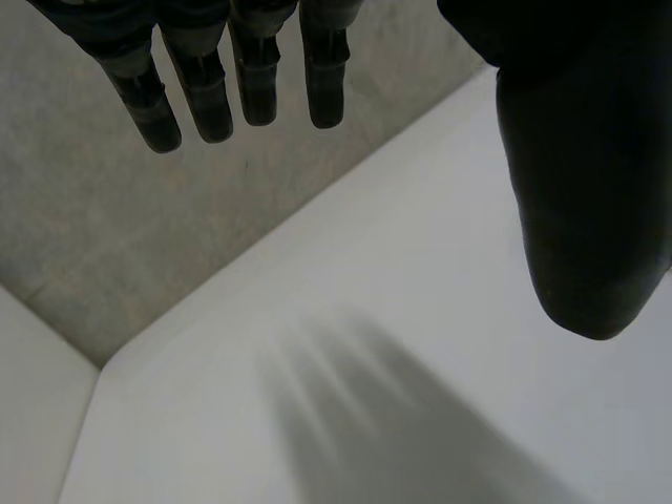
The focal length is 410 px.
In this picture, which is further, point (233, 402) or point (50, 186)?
point (50, 186)

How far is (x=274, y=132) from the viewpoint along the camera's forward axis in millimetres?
639

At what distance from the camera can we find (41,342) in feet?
1.743

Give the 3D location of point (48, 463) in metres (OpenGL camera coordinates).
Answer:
(-0.279, -0.202, -0.396)

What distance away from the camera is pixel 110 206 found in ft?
1.901

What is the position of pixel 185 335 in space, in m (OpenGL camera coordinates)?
(-0.188, -0.099, -0.509)

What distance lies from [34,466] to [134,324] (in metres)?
0.264

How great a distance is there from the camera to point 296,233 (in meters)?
0.587

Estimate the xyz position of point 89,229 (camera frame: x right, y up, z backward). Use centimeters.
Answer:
(-34.8, 3.7, -57.6)

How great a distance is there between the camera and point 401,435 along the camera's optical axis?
225mm

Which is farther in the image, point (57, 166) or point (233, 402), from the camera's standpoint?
point (57, 166)

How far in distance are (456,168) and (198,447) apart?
1.249 feet

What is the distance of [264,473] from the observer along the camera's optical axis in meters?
0.260

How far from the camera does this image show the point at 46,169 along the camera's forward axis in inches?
21.33

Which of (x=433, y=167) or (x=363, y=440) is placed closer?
(x=363, y=440)

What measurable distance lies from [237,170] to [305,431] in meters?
0.457

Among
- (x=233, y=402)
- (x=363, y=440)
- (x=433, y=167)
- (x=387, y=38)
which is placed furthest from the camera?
(x=387, y=38)

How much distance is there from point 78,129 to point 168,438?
42.9 cm

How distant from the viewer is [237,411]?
325 millimetres

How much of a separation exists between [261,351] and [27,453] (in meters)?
0.245

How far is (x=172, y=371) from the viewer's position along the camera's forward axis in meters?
0.449

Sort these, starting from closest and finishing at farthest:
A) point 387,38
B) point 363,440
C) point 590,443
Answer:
1. point 590,443
2. point 363,440
3. point 387,38

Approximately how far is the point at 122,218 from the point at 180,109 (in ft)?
0.580
